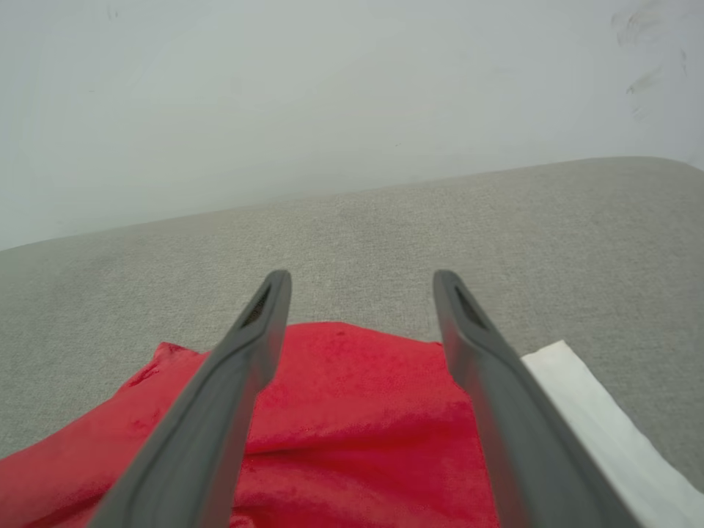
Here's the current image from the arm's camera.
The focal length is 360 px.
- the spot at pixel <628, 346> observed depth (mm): 219
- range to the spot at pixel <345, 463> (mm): 182
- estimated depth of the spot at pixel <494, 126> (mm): 563
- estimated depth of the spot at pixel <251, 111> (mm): 583
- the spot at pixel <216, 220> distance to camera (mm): 463
